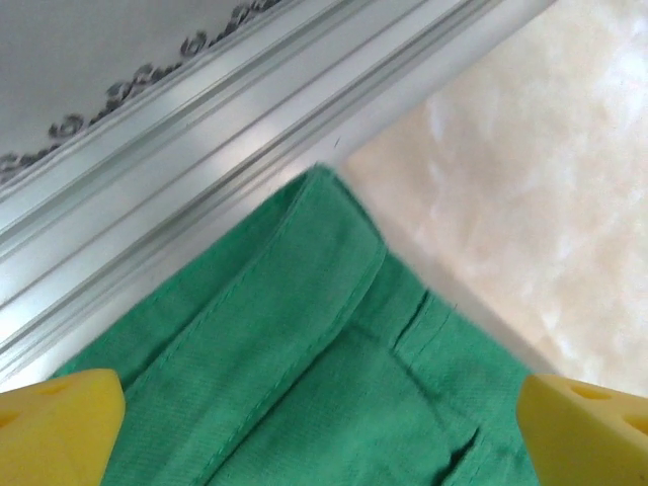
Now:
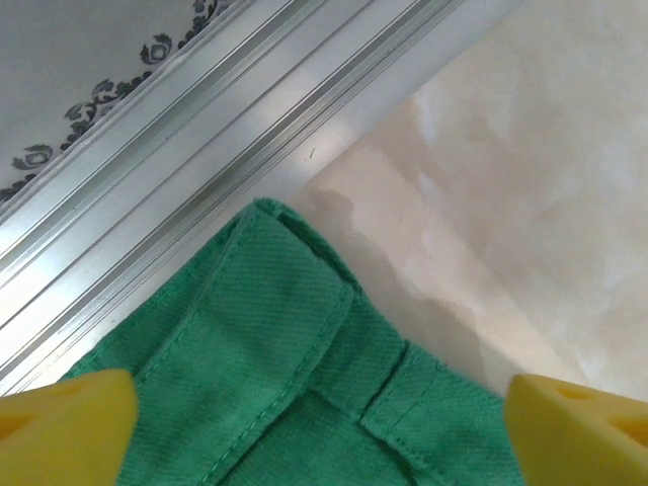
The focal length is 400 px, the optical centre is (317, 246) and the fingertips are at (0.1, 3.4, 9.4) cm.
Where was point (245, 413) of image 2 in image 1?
[299, 343]
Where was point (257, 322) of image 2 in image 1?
[317, 262]
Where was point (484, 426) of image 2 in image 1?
[483, 356]
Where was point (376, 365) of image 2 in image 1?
[405, 303]
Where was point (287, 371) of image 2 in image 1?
[336, 305]
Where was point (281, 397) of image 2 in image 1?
[332, 328]
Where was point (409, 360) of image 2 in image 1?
[430, 301]
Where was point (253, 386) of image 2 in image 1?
[309, 318]
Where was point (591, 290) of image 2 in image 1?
[549, 259]
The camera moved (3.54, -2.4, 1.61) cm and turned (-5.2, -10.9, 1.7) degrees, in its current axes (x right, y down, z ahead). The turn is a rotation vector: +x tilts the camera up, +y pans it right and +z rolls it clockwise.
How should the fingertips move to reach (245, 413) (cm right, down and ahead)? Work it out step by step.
Same point in image 1: (299, 343)
Lens distortion: small
Without the rotation = (299, 343) rotated by (5.2, 10.9, -1.7) degrees = (378, 305)
Parallax in x = 378 - 245 = 133 px
Pixels from centre = 378 - 317 = 61 px
Depth = (focal length * move right - pixels from centre * move ahead) / parallax = (400 * 3.54 - 61 * 1.61) / 133 = (1416 - 98.21) / 133 = 1317.79 / 133 = 9.9 cm
Right of the camera = (x - centre x) * depth / focal length = (245 - 317) * 9.9 / 400 = -1.8 cm
Down from the camera = (y - centre y) * depth / focal length = (413 - 246) * 9.9 / 400 = 4.1 cm
Offset = (right, down, depth) - fingertips = (-1.8, 4.1, 9.9) - (0.1, 3.4, 9.4) = (-1.9, 0.7, 0.5) cm
Between the fingers? yes
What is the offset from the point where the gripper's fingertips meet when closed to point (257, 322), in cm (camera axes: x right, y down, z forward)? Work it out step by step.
Same point in image 1: (317, 262)
Lens distortion: small
Without the rotation = (317, 262) rotated by (5.2, 10.9, -1.7) degrees = (394, 224)
Parallax in x = 394 - 257 = 137 px
Pixels from centre = 394 - 317 = 77 px
Depth = (focal length * move right - pixels from centre * move ahead) / parallax = (400 * 3.54 - 77 * 1.61) / 137 = (1416 - 123.97) / 137 = 1292.03 / 137 = 9.4 cm
Right of the camera = (x - centre x) * depth / focal length = (257 - 317) * 9.4 / 400 = -1.4 cm
Down from the camera = (y - centre y) * depth / focal length = (322 - 246) * 9.4 / 400 = 1.8 cm
Offset = (right, down, depth) - fingertips = (-1.4, 1.8, 9.4) - (0.1, 3.4, 9.4) = (-1.5, -1.6, 0.0) cm
Between the fingers? maybe
